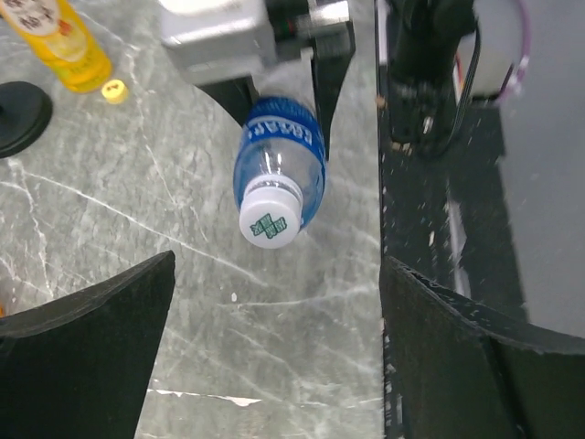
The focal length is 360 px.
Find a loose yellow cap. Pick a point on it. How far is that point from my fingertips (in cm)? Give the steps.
Where the fingertips would meet: at (277, 264), depth ≈ 14.9 cm
Loose yellow cap: at (113, 89), depth ≈ 44.9 cm
Forward = object depth - fingertip depth = 44.9 - 14.9 = 30.0 cm
Right of the fingertips ≈ -21.9 cm
Down from the fingertips ≈ -18.5 cm
Straight-line distance = √(forward² + right² + down²) = √(30.0² + (-21.9)² + (-18.5)²) = 41.5 cm
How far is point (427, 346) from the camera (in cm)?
9.7
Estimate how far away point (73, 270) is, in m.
0.362
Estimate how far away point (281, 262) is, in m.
0.341
